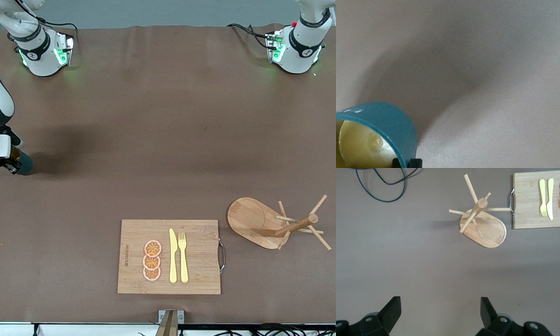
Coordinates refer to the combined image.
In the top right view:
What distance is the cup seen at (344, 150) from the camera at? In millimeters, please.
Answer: Roughly 215 mm.
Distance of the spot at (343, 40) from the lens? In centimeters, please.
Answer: Roughly 24.7 cm.
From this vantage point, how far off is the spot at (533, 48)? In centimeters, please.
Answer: Roughly 25.2 cm.
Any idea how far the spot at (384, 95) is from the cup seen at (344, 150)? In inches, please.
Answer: Roughly 2.5 in.
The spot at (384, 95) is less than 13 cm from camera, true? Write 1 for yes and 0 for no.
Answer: 0
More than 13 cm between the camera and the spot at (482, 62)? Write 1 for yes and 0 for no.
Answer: 1
